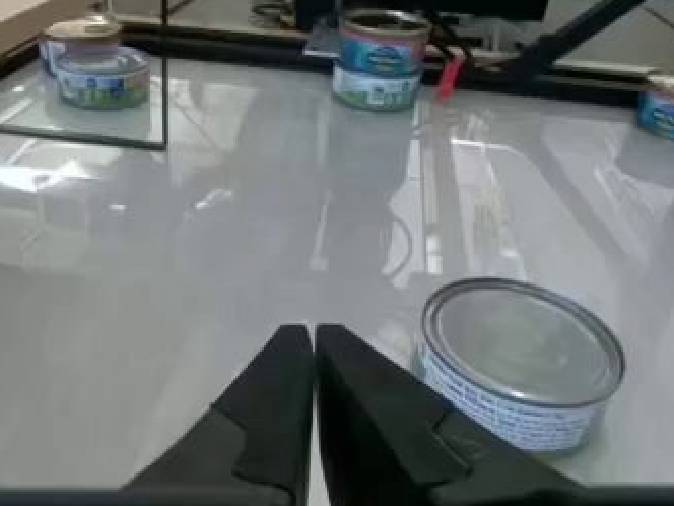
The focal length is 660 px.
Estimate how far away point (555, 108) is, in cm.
65.4
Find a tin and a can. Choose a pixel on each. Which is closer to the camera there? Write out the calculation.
Tin: at (100, 76), depth ≈ 57.8 cm
Can: at (520, 354), depth ≈ 28.0 cm
Comparison: 28.0 < 57.8
Closer to the camera: can
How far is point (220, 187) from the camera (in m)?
0.470
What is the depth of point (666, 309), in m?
0.371
